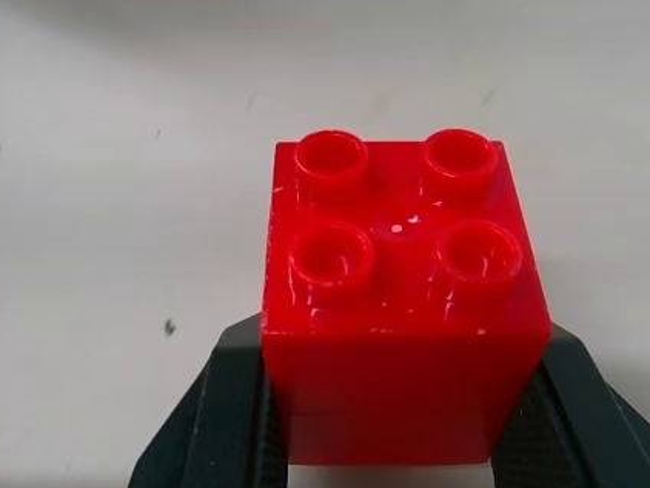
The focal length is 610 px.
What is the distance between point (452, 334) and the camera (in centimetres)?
6.5

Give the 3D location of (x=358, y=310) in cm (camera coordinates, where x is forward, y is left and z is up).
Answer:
(6.8, -0.4, -0.7)

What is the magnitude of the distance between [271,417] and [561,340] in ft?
0.12

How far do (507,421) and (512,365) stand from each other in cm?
1.3

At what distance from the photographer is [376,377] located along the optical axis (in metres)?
0.07

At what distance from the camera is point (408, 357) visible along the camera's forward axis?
0.225ft

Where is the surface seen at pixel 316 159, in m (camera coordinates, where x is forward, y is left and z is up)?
(0.080, 0.001, 0.011)

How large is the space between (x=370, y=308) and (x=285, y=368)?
0.040 ft

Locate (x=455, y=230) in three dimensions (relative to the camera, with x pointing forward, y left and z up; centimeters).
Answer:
(7.0, -1.5, 0.2)

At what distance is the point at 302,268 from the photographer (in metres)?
0.07

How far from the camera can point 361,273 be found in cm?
6.7

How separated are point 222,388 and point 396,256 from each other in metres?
0.03

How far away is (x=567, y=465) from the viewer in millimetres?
62

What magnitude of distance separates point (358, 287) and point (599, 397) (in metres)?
0.03

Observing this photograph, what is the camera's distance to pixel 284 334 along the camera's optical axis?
0.07 m

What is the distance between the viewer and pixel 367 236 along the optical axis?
2.94 inches

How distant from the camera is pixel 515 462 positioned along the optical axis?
0.08m

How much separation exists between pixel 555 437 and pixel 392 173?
0.04m
